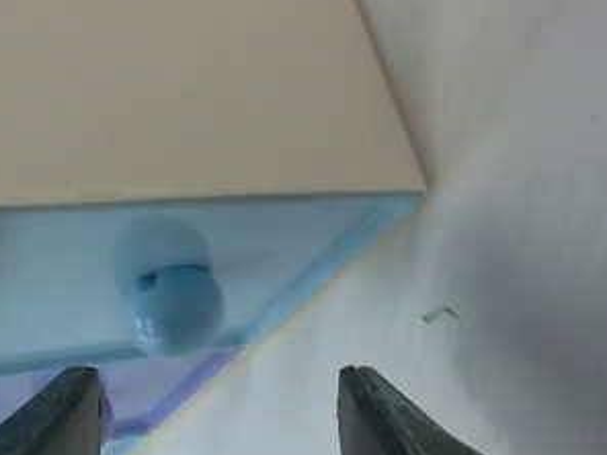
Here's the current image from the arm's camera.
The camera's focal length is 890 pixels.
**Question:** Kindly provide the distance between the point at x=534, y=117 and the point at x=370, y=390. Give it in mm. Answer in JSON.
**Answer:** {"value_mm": 48}

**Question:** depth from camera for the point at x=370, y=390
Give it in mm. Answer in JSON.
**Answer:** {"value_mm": 128}

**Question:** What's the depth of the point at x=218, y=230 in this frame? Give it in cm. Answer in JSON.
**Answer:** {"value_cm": 14.6}

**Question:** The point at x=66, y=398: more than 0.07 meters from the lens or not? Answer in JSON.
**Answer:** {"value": true}

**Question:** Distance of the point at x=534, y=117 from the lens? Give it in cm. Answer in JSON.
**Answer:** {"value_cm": 13.9}

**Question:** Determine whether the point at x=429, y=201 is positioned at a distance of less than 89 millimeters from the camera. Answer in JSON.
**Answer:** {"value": false}

